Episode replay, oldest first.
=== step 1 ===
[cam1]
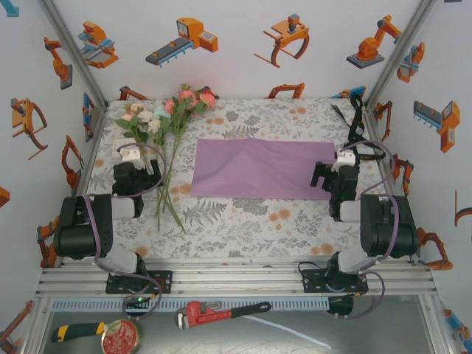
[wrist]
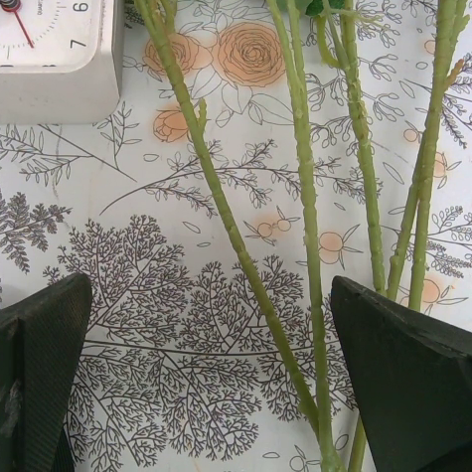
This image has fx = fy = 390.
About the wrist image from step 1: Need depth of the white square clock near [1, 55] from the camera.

approx. 15.7 cm

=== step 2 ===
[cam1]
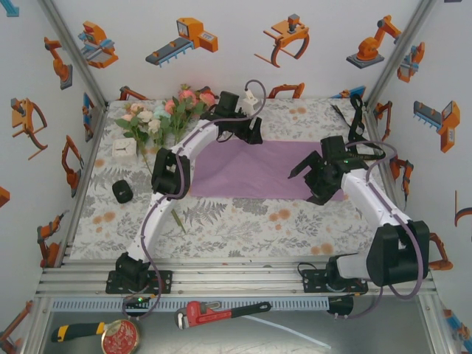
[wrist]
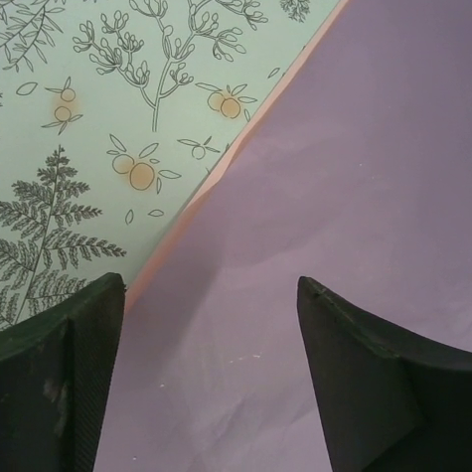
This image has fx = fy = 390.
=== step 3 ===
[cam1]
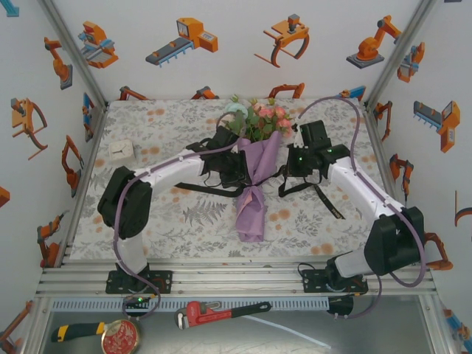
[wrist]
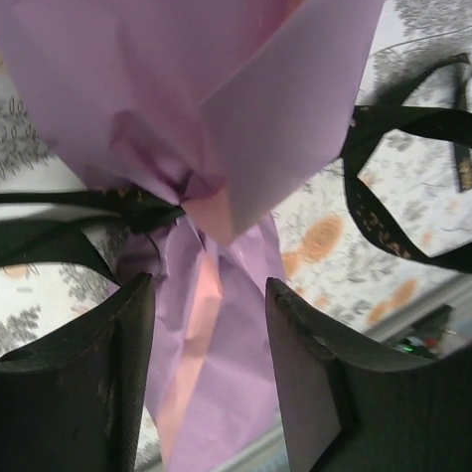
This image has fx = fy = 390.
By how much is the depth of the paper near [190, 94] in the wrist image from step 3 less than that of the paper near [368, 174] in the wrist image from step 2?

9.3 cm

